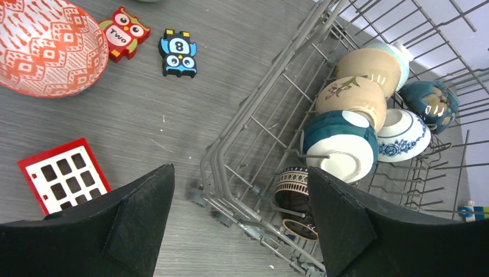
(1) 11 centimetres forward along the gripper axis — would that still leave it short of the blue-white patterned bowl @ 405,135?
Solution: yes
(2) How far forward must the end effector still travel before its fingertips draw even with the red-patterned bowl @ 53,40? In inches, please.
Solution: about 8.0 inches
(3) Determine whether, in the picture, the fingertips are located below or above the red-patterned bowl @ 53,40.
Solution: below
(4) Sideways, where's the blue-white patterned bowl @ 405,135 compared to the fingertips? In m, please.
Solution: right by 0.281 metres
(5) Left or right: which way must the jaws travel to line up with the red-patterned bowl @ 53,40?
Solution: left
